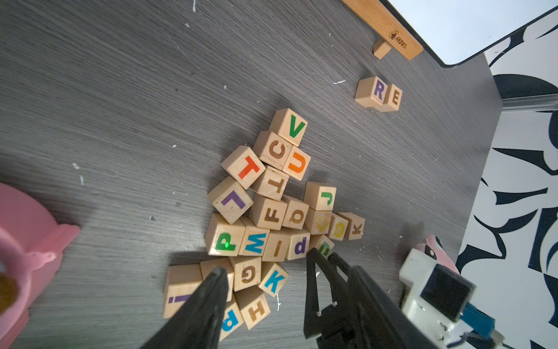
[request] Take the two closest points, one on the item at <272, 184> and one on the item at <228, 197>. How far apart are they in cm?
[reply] 0.9
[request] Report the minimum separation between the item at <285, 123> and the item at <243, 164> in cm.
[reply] 3.1
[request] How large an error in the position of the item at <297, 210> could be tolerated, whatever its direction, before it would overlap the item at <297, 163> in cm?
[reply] 2.1
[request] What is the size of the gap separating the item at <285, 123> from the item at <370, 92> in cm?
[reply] 11.8
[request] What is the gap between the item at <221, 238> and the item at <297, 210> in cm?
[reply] 4.8
